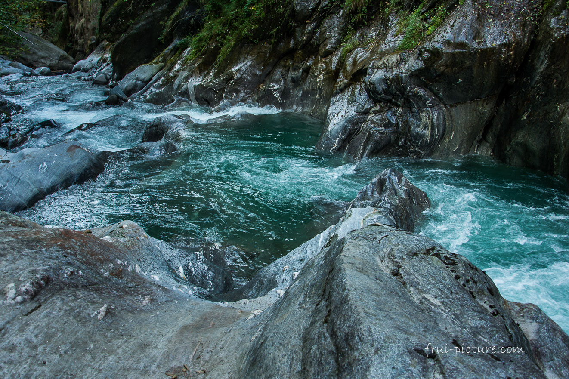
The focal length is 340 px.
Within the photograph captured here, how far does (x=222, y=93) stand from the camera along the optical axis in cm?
1480

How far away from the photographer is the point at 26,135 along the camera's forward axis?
10.2 m

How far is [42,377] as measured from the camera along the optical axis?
1.68 m

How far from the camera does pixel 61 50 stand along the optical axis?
1076 inches

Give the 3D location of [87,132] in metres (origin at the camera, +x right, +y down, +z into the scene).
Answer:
(-6.15, -1.78, 10.64)

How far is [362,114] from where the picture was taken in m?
9.39

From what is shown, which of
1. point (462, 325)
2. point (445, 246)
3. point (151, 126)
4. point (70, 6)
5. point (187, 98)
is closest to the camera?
point (462, 325)

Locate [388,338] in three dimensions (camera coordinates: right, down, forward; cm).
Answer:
(43, 61, 140)

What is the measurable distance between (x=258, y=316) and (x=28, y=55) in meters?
30.3

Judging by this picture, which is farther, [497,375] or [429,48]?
[429,48]

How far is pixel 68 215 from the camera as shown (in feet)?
19.3

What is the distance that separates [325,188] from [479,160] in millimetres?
4459

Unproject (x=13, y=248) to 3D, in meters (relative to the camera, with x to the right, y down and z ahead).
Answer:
(-1.80, 0.39, 2.26)

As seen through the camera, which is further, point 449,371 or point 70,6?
point 70,6

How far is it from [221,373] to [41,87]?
21.6 metres

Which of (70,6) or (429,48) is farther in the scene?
(70,6)

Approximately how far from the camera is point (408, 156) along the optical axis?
29.1 ft

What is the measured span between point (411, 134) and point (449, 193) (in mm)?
2304

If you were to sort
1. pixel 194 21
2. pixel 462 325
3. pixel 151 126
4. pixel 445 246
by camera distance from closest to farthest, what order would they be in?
pixel 462 325 → pixel 445 246 → pixel 151 126 → pixel 194 21

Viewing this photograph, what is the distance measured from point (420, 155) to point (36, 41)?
2934 centimetres

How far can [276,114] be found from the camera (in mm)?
13430

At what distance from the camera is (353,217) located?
3.94 metres

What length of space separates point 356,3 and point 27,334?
1305 cm
